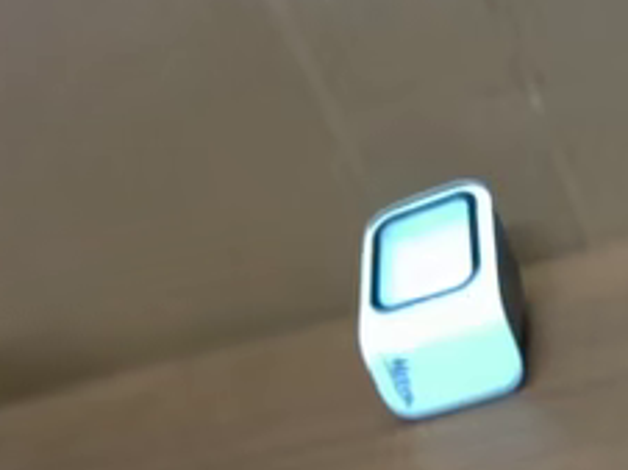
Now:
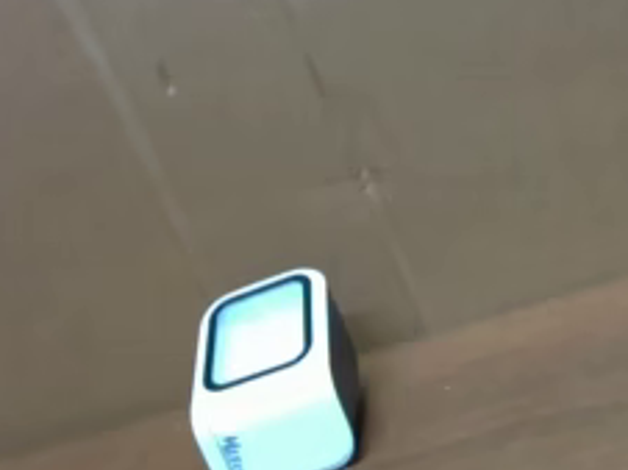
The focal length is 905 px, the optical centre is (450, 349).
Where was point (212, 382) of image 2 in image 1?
[379, 302]
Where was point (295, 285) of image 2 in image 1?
[461, 203]
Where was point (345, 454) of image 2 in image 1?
[514, 378]
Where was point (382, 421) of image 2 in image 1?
[549, 342]
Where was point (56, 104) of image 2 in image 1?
[216, 13]
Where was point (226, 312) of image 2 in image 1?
[391, 228]
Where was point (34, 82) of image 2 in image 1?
out of view
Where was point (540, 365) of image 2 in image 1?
out of view
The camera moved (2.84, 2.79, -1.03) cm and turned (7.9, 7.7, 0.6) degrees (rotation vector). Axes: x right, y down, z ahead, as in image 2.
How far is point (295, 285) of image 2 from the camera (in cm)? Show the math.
In image 1: (461, 203)
Lens distortion: small
With the camera's turn undone = (461, 203) rotated by (-7.9, -7.7, -0.6) degrees = (338, 329)
Disparity in y = 329 - 285 = 44 px
Pixels from centre = 329 - 349 = -20 px
Depth = (focal length * move down - pixels from centre * move ahead) / disparity = (905 * 2.79 - (-20) * (-1.03)) / 44 = (2524.95 - 20.6) / 44 = 2504.35 / 44 = 56.9 cm
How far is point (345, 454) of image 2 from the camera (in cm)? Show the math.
In image 1: (514, 378)
Lens distortion: small
With the camera's turn undone = (514, 378) rotated by (-7.9, -7.7, -0.6) degrees = (393, 504)
Disparity in y = 504 - 454 = 50 px
Pixels from centre = 504 - 349 = 155 px
Depth = (focal length * move down - pixels from centre * move ahead) / disparity = (905 * 2.79 - 155 * (-1.03)) / 50 = (2524.95 - (-159.65)) / 50 = 2684.6 / 50 = 53.7 cm
